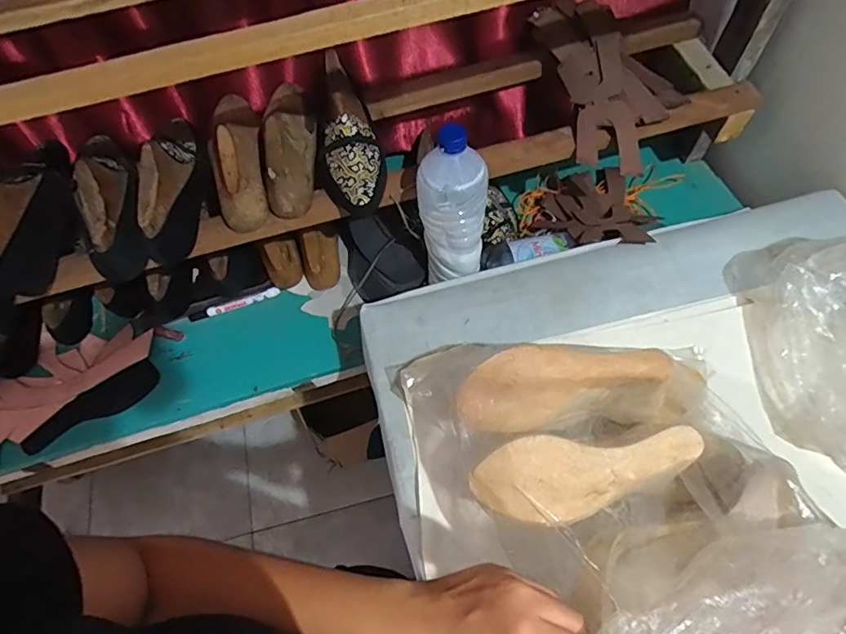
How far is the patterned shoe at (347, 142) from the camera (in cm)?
68.0
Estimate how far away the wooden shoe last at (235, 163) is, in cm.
67.6
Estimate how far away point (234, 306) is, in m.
0.829
